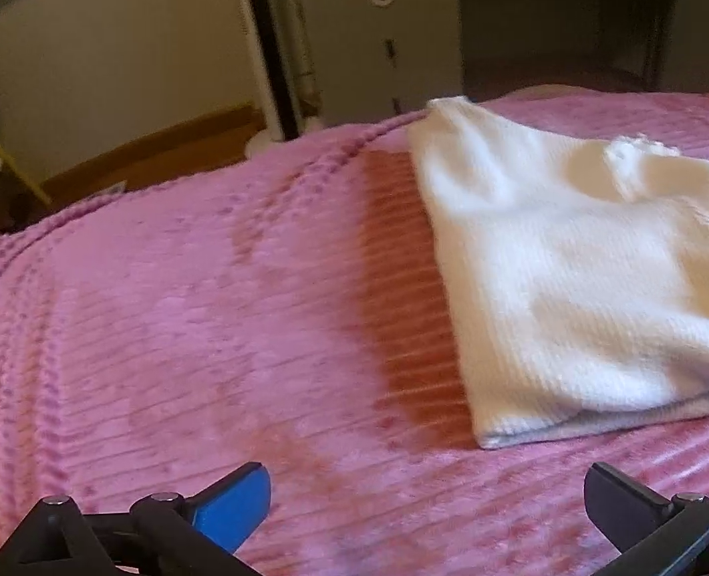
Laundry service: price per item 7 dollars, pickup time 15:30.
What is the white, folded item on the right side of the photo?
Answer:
It is a piece of knitted fabric, probably a garment such as a sweater.
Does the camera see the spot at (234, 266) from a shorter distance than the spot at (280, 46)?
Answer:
yes
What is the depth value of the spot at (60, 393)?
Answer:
29.8 cm
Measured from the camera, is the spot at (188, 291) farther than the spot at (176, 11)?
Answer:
no
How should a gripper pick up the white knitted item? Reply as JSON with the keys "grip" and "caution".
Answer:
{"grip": "pinch a folded edge gently and lift slowly", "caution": "avoid snagging or stretching the knit"}
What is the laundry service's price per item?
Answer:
The price per item is 7 dollars.
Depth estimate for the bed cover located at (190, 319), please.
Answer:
31.7 cm
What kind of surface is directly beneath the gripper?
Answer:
A pink ribbed blanket
